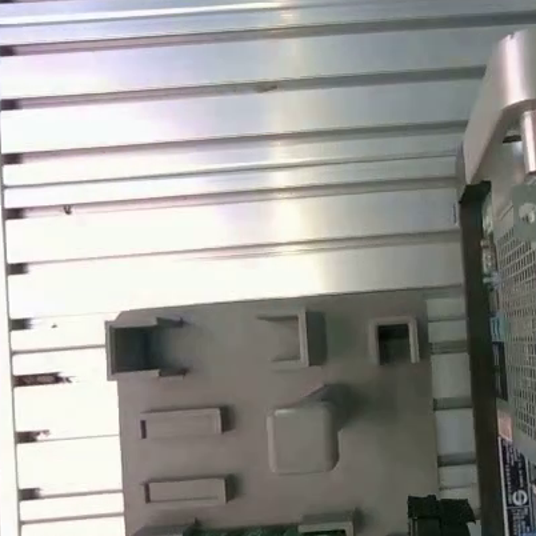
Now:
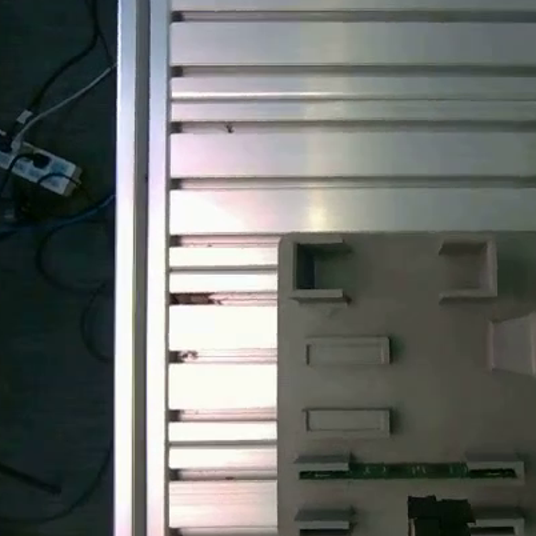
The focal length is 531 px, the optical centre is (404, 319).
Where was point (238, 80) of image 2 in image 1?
[70, 164]
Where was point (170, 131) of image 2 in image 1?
[5, 217]
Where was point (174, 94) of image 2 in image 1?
[7, 181]
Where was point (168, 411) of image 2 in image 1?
[19, 490]
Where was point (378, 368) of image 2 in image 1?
[212, 438]
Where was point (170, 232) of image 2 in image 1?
[10, 317]
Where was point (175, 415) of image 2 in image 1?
[28, 493]
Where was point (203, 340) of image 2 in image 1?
[50, 420]
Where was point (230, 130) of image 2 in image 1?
[68, 212]
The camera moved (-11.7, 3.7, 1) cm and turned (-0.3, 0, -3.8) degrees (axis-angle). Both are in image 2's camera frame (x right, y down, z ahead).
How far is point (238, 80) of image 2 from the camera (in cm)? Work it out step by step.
Match in image 1: (70, 164)
Lens distortion: small
Corrected for the turn = (70, 164) rotated by (0.3, 0, 3.8) degrees = (81, 139)
Shift in x = 81 - 238 = -157 px
Pixels from centre = 81 - 404 = -323 px
Depth = (focal length * move right - pixels from centre * move ahead) / shift = (531 * (-11.7) - (-323) * 1) / (-157) = (-6212.7 - (-323)) / (-157) = -5889.7 / (-157) = 37.5 cm
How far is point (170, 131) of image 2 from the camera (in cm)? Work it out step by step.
Match in image 1: (5, 217)
Lens distortion: too large to triangulate
Depth: about 36.6 cm
